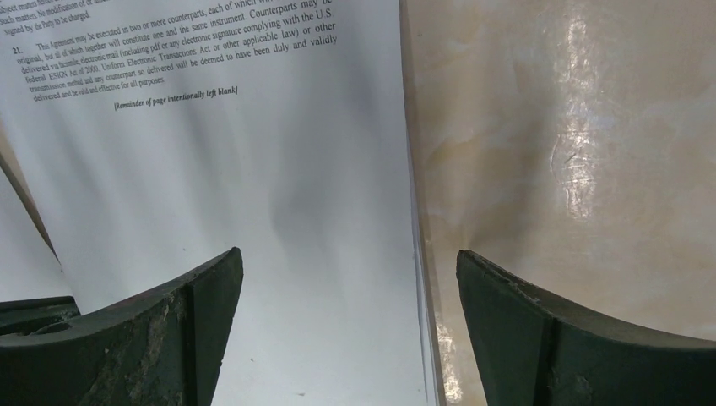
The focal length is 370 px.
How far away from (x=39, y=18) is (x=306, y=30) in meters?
0.13

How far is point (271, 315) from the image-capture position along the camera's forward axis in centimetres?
19.7

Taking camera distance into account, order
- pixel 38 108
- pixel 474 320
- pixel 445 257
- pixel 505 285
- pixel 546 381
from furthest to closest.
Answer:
pixel 38 108 → pixel 445 257 → pixel 474 320 → pixel 505 285 → pixel 546 381

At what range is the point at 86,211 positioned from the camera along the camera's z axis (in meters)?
0.20

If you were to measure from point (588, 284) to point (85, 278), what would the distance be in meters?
0.28

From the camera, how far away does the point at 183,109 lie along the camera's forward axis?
0.16 meters

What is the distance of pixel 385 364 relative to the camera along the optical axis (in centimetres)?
18.9

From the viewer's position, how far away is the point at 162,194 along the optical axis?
184 millimetres

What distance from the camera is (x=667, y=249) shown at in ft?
0.43

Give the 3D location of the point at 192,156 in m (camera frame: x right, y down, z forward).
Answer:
(-0.078, -0.023, 0.170)

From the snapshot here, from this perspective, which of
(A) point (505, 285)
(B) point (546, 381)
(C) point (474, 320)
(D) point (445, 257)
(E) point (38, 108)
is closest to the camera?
(B) point (546, 381)

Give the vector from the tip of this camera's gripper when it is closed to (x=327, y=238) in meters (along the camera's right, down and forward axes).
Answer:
(-0.010, -0.005, 0.018)

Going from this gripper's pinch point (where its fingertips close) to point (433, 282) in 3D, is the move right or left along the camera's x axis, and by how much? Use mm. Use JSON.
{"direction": "right", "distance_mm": 37}

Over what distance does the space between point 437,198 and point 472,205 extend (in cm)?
1.4

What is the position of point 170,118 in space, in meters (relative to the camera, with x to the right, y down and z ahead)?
(-0.085, -0.039, 0.165)

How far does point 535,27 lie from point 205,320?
0.14 m

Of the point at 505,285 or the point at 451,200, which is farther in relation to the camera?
the point at 451,200

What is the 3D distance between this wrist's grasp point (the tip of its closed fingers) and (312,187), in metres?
0.03

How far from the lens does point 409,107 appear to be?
13.4 cm

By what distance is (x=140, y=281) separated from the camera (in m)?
0.22

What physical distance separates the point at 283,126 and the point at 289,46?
0.03 meters

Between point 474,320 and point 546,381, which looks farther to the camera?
point 474,320

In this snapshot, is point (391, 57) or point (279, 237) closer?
point (391, 57)

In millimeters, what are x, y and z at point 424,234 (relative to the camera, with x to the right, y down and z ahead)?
(28, 12, 153)

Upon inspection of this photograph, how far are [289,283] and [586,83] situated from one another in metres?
0.15

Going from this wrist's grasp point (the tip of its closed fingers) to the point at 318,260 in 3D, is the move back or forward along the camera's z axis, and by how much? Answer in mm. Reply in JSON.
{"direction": "forward", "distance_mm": 25}

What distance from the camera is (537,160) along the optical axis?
130mm
